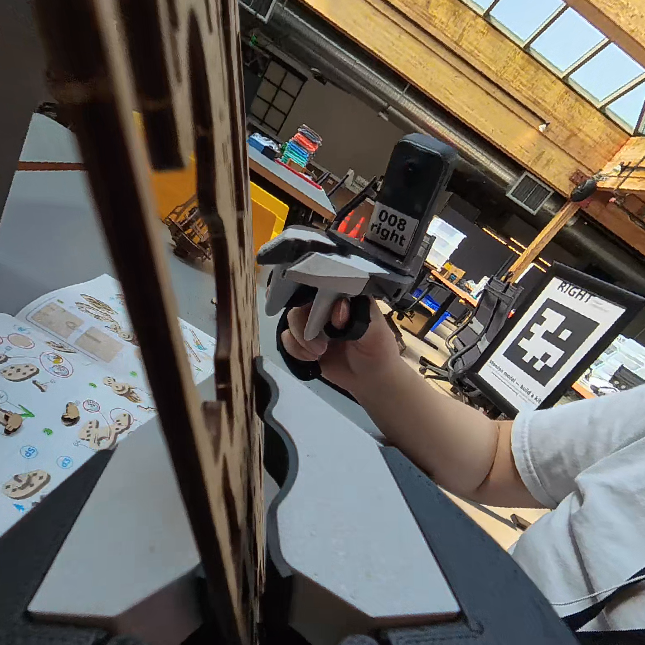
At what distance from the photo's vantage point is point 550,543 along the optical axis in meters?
0.37

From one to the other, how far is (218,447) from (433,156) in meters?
0.34

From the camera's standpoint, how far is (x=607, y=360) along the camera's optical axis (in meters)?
4.76

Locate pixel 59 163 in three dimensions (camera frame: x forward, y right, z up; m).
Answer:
(0.646, -0.383, 0.224)

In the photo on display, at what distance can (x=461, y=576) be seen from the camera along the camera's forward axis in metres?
0.07

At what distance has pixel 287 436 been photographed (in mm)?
96

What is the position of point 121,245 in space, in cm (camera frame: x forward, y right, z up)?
(4.1, -1.9, 0.7)

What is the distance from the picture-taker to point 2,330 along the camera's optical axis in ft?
0.81

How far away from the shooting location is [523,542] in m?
0.40

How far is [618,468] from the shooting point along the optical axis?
0.41 m

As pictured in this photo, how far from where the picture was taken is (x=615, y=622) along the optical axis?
30.6cm

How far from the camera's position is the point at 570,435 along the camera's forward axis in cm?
45.9

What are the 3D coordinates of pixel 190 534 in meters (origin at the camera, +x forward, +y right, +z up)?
(0.068, -0.022, -0.036)
